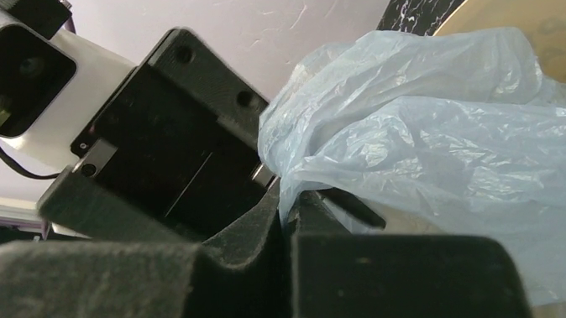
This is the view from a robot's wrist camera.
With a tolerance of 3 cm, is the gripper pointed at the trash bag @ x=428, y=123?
no
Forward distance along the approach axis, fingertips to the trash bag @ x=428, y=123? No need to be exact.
1 cm
